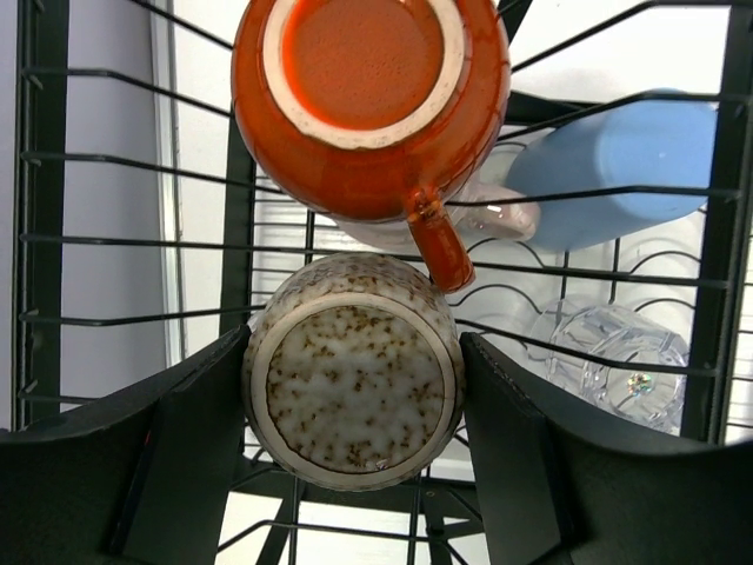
Looking at the picture, what's the actual width of the cream mug at x=354, y=390?
Answer:
6.1 centimeters.
how far away is the dish rack at x=35, y=236 from the camera in this shot
Answer:
13.4 centimeters.
If I'm looking through this camera, how far away is the orange cup at x=366, y=106?
Answer:
11.6 centimeters.
